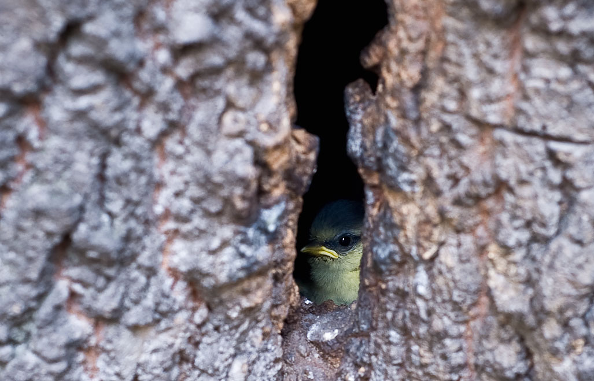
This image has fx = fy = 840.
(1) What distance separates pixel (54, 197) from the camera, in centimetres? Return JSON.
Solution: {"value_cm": 14.2}
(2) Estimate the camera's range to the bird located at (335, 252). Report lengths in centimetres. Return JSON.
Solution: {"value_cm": 24.8}
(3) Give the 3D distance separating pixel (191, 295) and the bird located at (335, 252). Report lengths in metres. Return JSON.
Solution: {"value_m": 0.098}
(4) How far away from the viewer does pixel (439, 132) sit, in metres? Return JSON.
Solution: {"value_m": 0.152}
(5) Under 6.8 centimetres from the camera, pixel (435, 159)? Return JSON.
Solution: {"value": false}
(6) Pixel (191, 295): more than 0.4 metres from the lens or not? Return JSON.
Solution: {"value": false}
